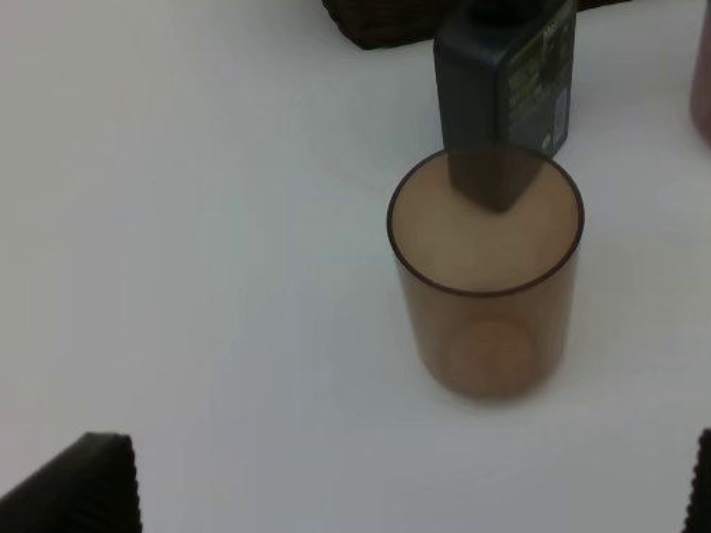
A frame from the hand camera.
**Along the optical axis, what's the offset from the dark green pump bottle at column 508, row 75 to point column 701, row 13?**
12.8 cm.

**Point column 522, row 184 is how far from the dark green pump bottle at column 508, row 75?**
5.2 cm.

**Using depth, how far is point column 701, row 13 from point column 708, row 391?**
23.3 cm.

**Depth-wise, point column 53, row 346 or point column 708, row 391: which comes first?**
Point column 708, row 391.

**Is point column 158, row 318 more distant from the camera than 66 cm? Write 1 for yes and 0 for no.**
0

**How far away from the viewer does point column 483, row 378 sit?**
35.0 cm.

**Estimate depth: point column 648, row 197.**
42.2 cm.

**Depth reading at point column 522, row 184?**
33.3 cm.

